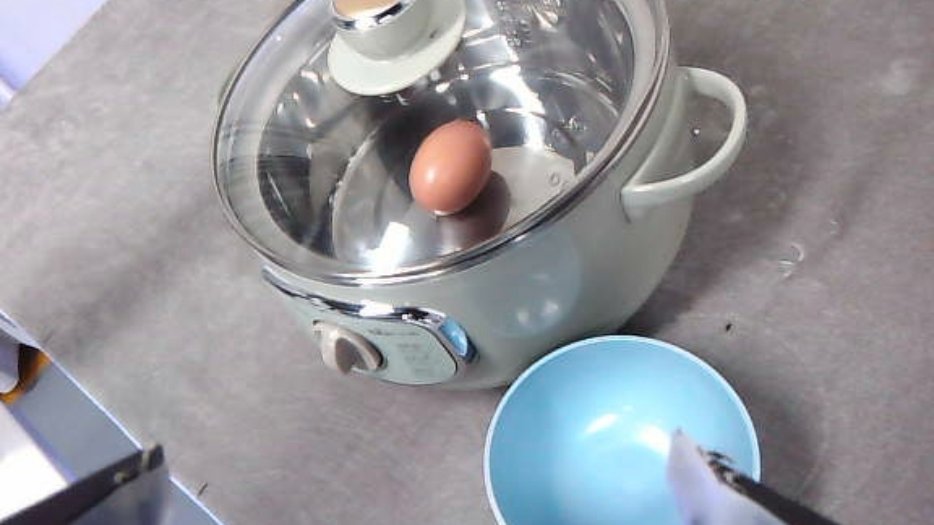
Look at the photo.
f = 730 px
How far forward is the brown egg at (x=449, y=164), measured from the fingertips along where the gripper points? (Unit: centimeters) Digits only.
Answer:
29.1
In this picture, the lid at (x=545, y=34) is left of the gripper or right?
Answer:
right
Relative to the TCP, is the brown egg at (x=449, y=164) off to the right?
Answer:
yes
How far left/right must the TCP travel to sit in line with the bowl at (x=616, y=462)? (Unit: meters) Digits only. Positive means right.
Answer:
+0.097
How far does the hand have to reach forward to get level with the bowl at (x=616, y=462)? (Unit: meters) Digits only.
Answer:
0.207
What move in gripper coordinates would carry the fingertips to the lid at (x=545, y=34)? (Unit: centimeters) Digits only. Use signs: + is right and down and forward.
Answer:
(+6.4, -7.5, +30.9)
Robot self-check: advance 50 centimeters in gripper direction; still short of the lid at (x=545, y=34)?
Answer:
no
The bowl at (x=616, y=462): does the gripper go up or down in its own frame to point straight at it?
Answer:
down
